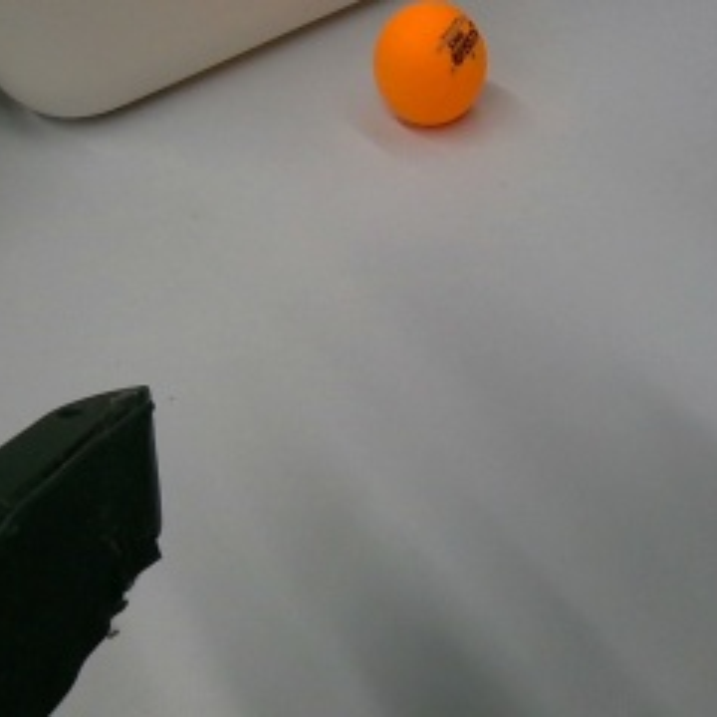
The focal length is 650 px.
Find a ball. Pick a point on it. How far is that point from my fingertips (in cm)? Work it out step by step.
Where the fingertips would meet: at (459, 396), depth ≈ 11.2 cm
Ball: at (428, 61), depth ≈ 21.5 cm
Forward = object depth − fingertip depth = 21.5 − 11.2 = 10.3 cm
Right of the fingertips ≈ -0.2 cm
Down from the fingertips ≈ -10.5 cm
Total distance = √(forward² + right² + down²) = √(10.3² + (-0.2)² + (-10.5)²) = 14.7 cm
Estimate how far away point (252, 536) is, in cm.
15.4
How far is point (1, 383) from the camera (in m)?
0.186
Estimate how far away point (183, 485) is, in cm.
16.3
